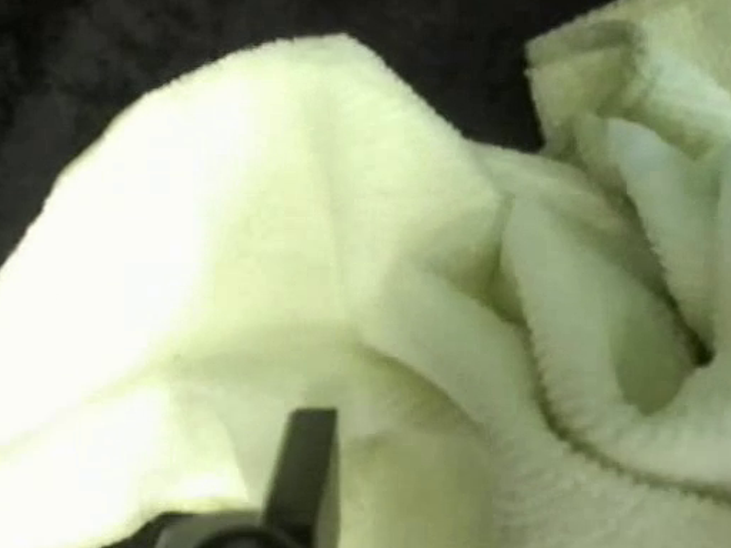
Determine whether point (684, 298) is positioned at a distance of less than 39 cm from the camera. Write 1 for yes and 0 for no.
1
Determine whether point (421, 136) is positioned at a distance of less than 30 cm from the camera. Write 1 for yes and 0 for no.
1
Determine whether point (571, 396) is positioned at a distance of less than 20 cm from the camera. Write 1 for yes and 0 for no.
1
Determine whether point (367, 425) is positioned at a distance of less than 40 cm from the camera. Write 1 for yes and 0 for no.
1
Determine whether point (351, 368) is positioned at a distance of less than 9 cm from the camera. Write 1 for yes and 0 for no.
0
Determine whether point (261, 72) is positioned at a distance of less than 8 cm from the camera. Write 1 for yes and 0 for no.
0
